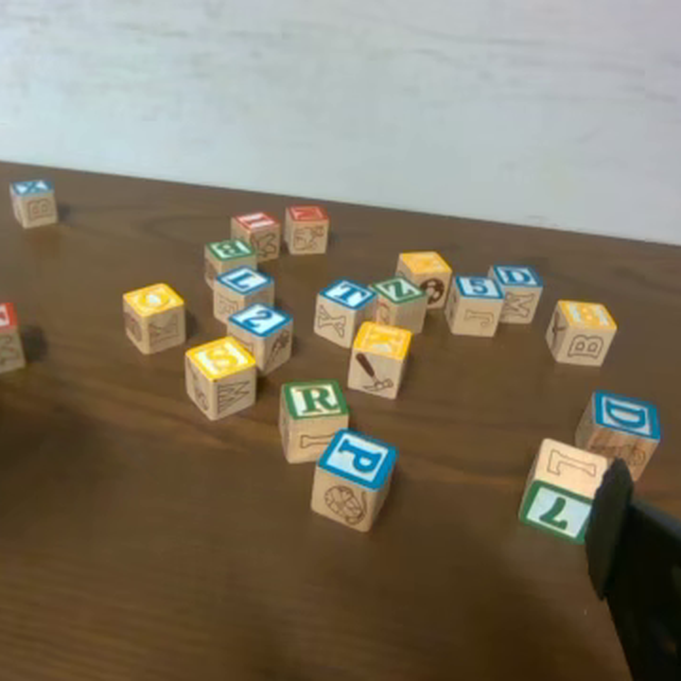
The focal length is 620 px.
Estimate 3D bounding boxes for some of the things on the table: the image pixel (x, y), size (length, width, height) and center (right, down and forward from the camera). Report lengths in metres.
wooden alphabet block: [352, 477]; [0.032, 0.029, 0.032]; [0.007, 0.068, 0.291] m

